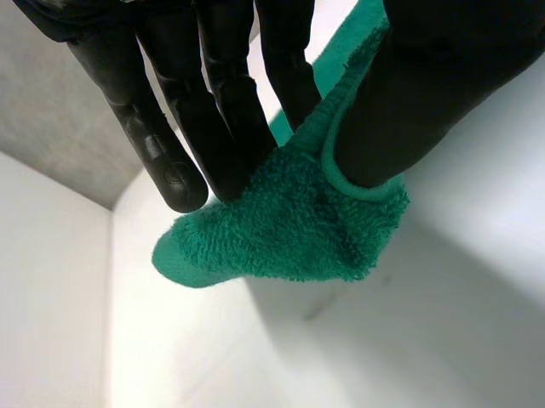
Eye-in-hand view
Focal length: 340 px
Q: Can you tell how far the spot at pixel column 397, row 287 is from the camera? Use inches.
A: 8.1 in
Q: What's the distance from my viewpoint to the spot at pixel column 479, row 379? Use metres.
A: 0.159 m
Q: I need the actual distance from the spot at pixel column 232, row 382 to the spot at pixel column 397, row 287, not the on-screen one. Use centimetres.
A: 15.0 cm
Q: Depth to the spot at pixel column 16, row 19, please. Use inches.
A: 21.0 in
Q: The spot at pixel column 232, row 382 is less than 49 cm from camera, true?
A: Yes
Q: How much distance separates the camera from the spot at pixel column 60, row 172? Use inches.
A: 26.1 in
